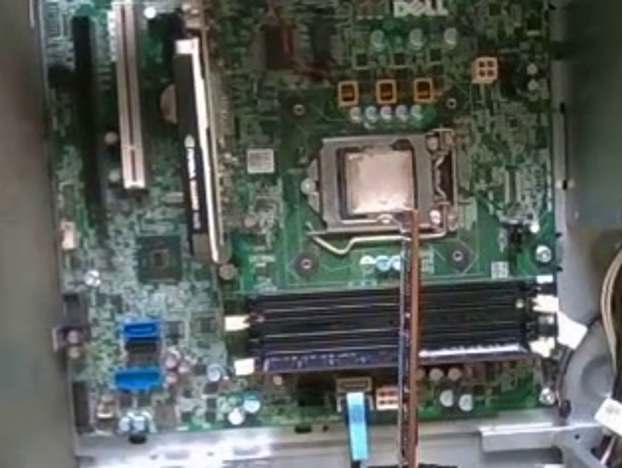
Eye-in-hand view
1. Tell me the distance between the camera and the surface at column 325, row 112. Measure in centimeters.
38.7 centimetres
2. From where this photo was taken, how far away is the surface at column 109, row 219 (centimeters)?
38.7 centimetres
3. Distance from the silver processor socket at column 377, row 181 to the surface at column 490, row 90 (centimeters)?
7.2 centimetres
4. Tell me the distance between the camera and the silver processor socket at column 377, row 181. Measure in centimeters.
38.3 centimetres
